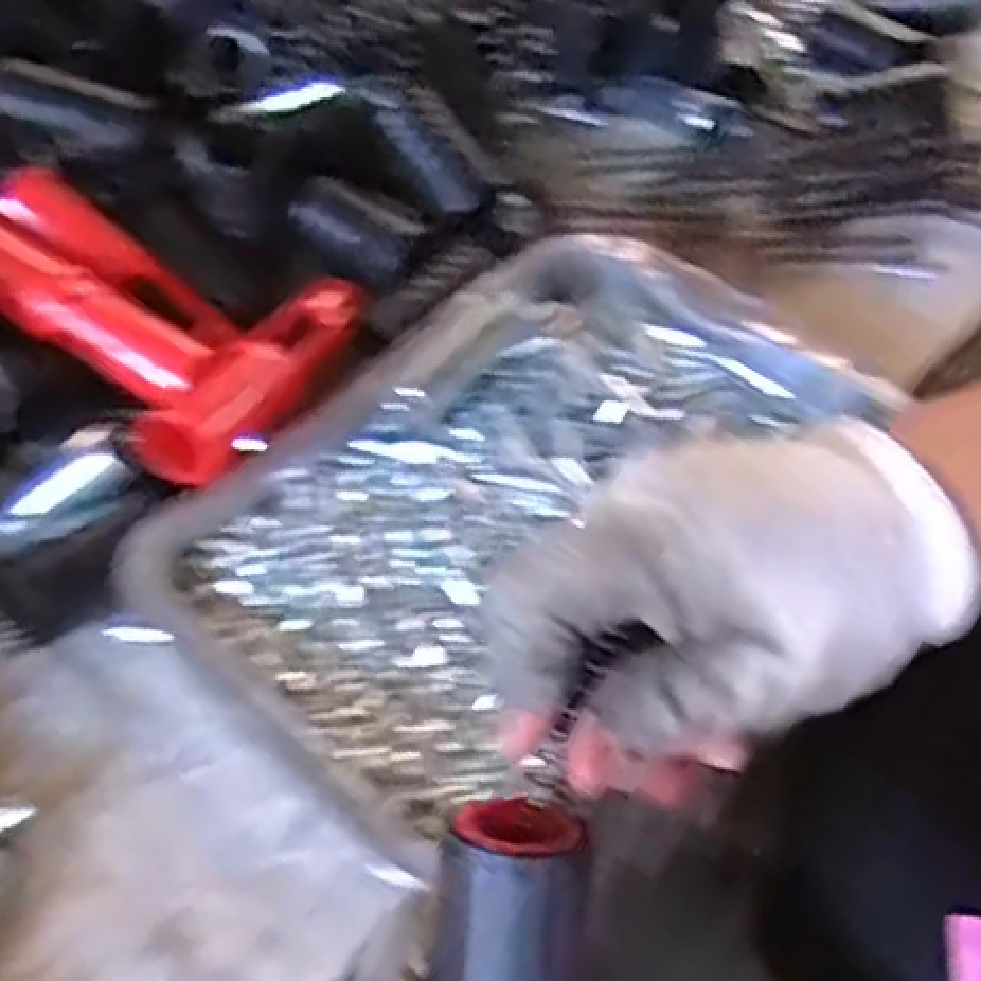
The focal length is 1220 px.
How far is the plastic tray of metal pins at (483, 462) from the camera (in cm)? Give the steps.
Edges: (263, 718), (713, 277)
Real size: about 22.9 cm
Size in pixels = sqrt((713 - 263)^2 + (718 - 277)^2) = 630 px
Distance from the camera = focal length * real size / size in pixels = 1220 * 22.9 / 630 = 44.3 cm
